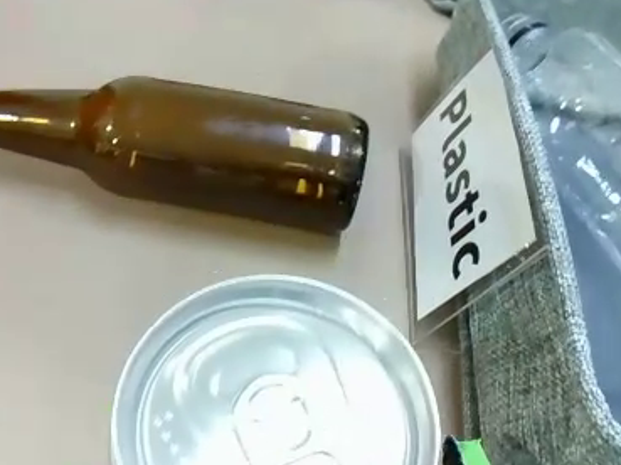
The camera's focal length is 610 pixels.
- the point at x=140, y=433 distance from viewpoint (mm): 89
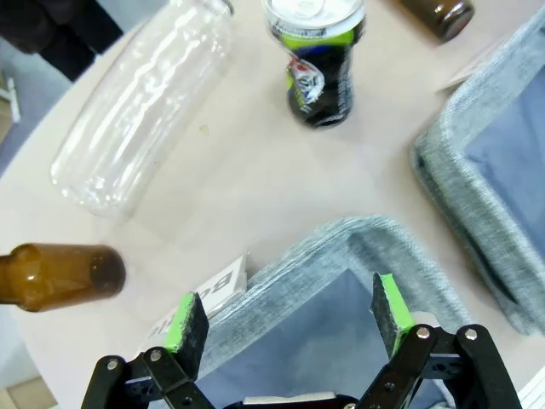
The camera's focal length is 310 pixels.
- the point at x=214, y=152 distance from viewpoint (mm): 271
